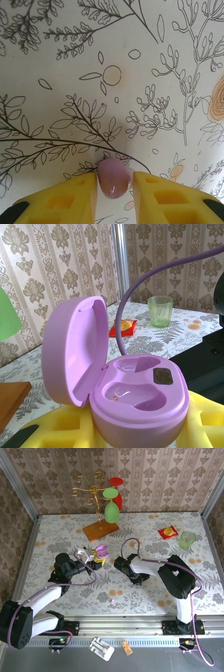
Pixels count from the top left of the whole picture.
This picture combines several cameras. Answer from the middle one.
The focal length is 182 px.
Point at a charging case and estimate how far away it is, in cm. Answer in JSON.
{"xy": [138, 399], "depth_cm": 7.1}
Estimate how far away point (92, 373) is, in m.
0.09
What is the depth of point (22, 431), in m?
0.06
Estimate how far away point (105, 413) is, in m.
0.06
